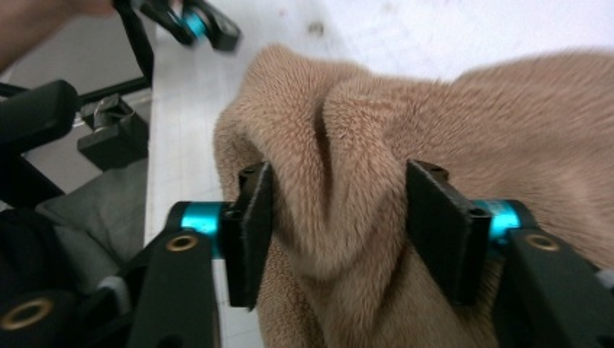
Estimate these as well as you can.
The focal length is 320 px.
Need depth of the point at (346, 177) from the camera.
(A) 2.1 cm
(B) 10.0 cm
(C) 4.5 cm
B
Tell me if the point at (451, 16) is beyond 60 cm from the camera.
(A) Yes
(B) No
B
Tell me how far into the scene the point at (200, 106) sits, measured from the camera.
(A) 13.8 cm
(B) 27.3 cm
B
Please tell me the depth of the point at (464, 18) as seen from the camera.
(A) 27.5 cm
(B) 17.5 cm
A
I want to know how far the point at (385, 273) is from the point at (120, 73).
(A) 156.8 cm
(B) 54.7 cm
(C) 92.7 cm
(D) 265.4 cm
A
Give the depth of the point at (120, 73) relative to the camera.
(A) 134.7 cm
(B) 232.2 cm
A
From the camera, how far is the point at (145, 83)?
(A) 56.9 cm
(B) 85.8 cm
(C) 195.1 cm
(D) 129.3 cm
D
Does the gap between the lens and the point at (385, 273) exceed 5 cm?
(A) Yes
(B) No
A
